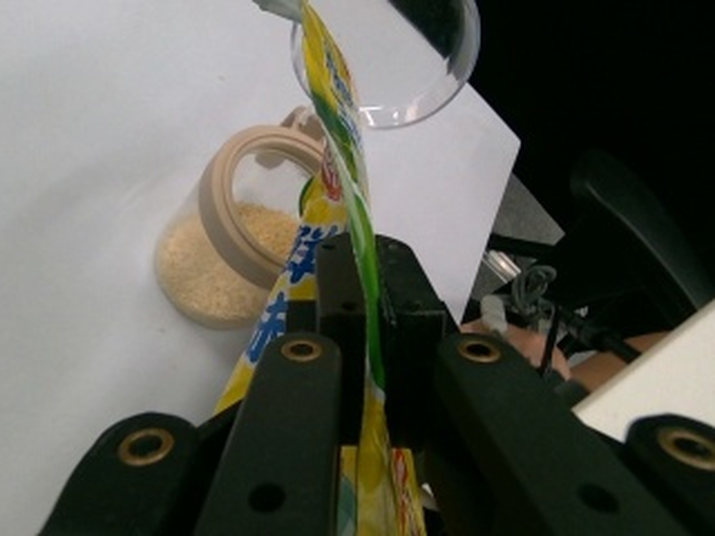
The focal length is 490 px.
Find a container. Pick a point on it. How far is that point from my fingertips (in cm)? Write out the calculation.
Where the fingertips would meet: pixel (354, 277), depth ≈ 11.2 cm
Container: pixel (226, 240), depth ≈ 20.2 cm
Ahead = object depth − fingertip depth = 20.2 − 11.2 = 9.0 cm
Right of the fingertips ≈ -4.5 cm
Down from the fingertips ≈ -1.4 cm
Distance = √(ahead² + right² + down²) = √(9.0² + (-4.5)² + (-1.4)²) = 10.2 cm
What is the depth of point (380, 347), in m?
0.085
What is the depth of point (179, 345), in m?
0.267
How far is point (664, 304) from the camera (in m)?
0.463
